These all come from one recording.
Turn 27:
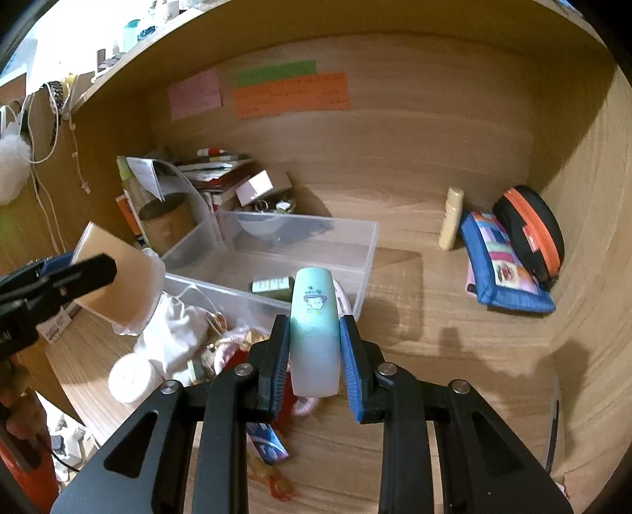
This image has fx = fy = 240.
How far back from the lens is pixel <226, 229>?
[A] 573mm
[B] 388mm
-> [B]
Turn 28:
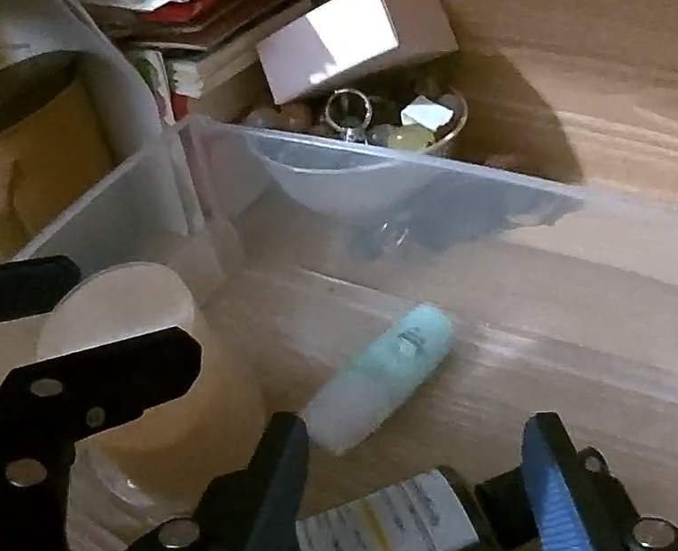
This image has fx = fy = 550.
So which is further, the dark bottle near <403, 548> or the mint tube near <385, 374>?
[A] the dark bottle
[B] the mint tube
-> [B]
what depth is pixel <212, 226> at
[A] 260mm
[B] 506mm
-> [A]
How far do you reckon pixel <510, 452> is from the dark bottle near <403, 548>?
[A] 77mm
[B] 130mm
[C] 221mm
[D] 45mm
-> [A]
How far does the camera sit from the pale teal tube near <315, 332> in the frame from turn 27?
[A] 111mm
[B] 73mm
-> [A]
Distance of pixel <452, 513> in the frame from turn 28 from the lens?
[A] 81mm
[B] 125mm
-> [B]
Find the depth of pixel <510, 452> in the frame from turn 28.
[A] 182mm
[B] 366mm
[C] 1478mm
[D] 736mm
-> [A]
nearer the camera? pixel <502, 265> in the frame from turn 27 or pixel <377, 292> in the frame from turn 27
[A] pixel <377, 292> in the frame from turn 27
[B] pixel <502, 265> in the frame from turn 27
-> [B]
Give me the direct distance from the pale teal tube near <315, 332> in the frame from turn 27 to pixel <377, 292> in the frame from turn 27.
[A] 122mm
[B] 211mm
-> [B]
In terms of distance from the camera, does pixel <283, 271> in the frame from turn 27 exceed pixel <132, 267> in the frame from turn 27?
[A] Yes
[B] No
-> [A]
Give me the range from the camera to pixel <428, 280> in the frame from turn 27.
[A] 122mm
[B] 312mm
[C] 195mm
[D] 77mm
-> [B]
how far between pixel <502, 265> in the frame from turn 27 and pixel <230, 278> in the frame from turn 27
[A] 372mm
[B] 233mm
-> [A]
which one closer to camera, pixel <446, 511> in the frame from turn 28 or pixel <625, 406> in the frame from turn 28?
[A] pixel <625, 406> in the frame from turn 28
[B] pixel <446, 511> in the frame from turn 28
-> [B]
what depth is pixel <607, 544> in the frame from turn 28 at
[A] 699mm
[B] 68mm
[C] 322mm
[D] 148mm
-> [B]
